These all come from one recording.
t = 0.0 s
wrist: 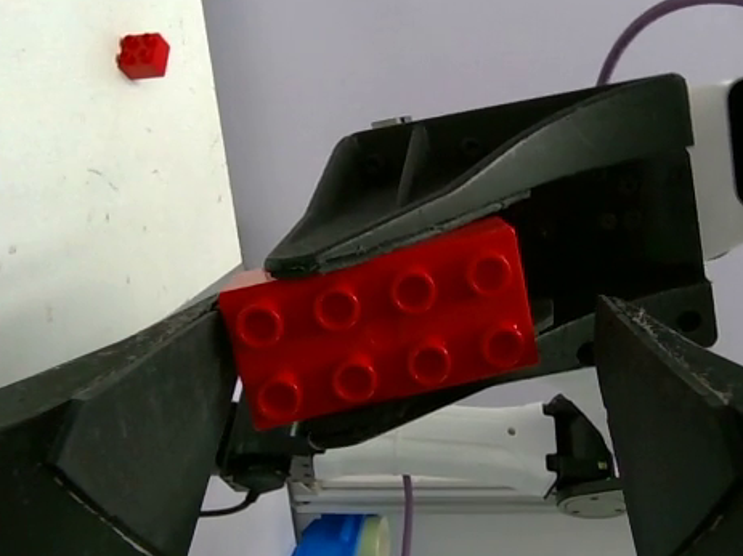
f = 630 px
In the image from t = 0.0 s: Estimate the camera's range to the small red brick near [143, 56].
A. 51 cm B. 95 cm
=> A. 51 cm
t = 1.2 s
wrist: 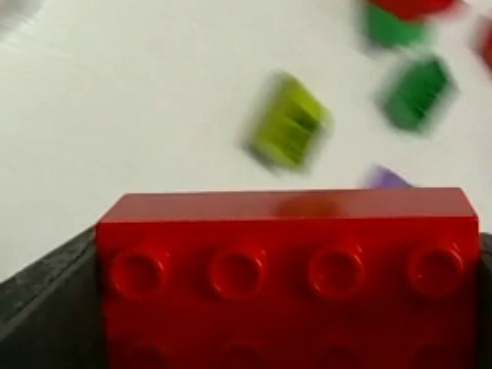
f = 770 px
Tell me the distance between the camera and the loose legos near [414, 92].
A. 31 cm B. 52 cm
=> B. 52 cm
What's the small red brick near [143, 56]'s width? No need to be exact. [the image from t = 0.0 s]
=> 4 cm.
